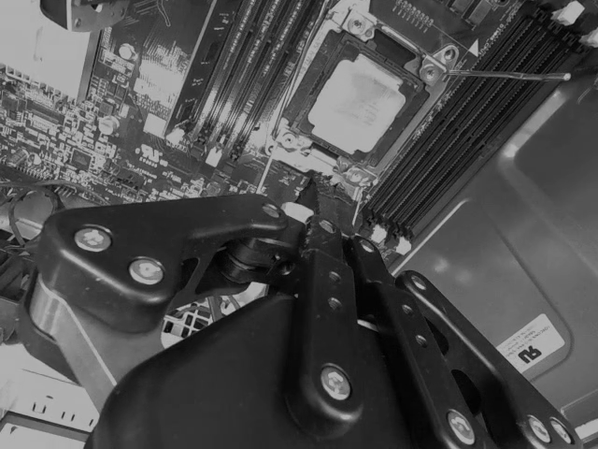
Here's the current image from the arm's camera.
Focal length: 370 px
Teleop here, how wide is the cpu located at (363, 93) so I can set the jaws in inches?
The cpu located at (363, 93): about 1.7in.

